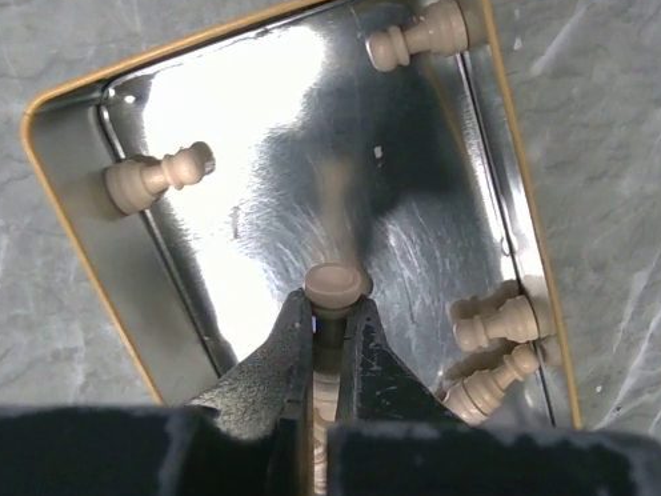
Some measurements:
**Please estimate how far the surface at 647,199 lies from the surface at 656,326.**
5cm

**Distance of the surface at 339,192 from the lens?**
19cm

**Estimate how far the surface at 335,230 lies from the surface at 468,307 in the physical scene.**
6cm

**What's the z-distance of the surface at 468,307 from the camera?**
21cm

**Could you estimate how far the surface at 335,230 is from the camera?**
20cm

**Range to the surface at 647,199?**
19cm

